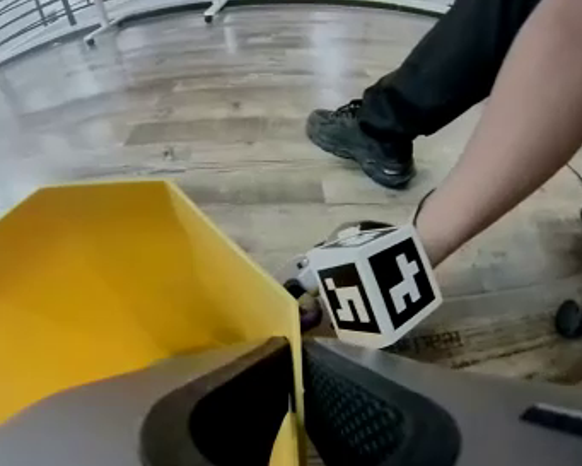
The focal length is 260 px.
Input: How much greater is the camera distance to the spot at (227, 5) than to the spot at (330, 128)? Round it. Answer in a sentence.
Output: Along the optical axis, the spot at (227, 5) is offset behind the spot at (330, 128) by 100 centimetres.
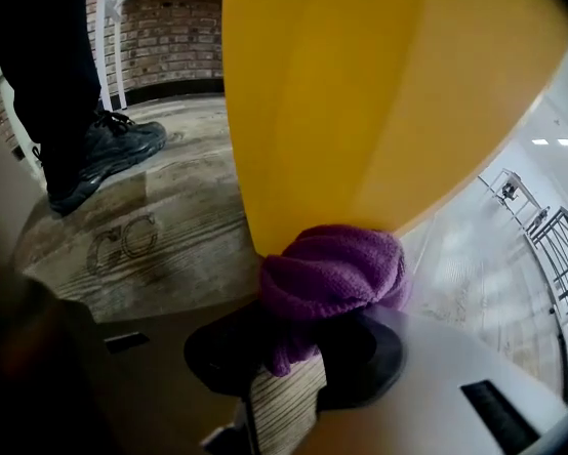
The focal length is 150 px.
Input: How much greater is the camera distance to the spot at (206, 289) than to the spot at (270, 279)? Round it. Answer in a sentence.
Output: Along the optical axis, the spot at (206, 289) is offset behind the spot at (270, 279) by 4 centimetres.
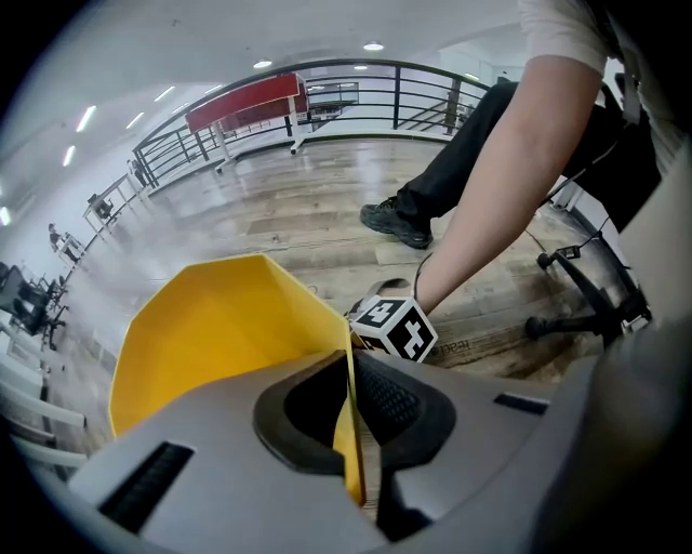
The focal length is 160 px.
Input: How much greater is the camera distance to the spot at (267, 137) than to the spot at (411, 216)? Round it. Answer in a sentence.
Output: Along the optical axis, the spot at (267, 137) is offset behind the spot at (411, 216) by 134 centimetres.
